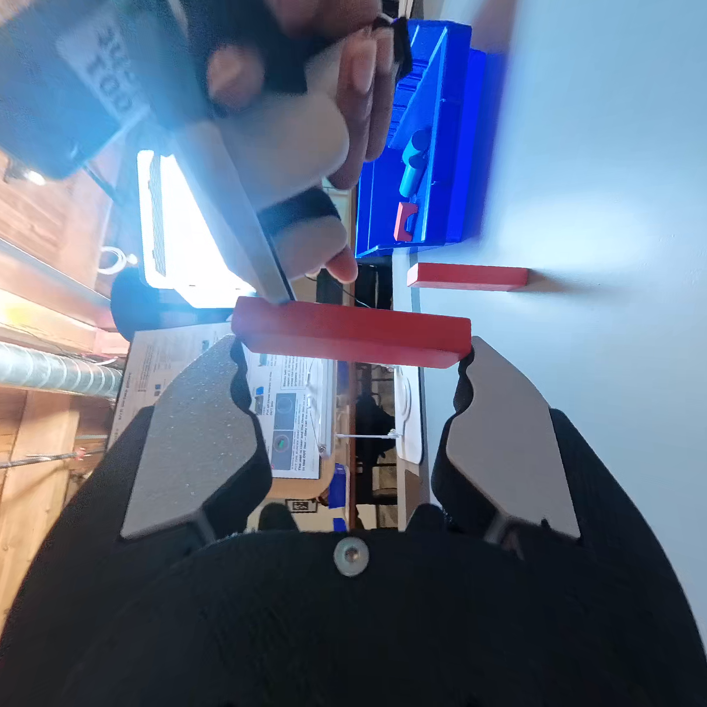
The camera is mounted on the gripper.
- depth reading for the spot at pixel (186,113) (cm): 8.8
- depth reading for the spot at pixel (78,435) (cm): 277.7
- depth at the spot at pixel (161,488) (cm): 6.4
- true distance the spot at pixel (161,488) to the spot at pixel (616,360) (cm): 21.3
